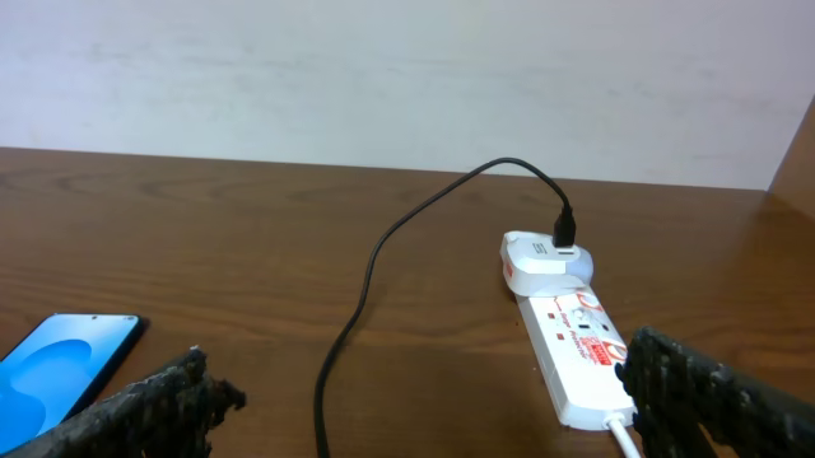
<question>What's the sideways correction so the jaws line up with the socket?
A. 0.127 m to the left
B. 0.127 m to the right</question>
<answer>B</answer>
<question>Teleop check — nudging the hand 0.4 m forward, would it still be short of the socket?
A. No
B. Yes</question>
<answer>A</answer>
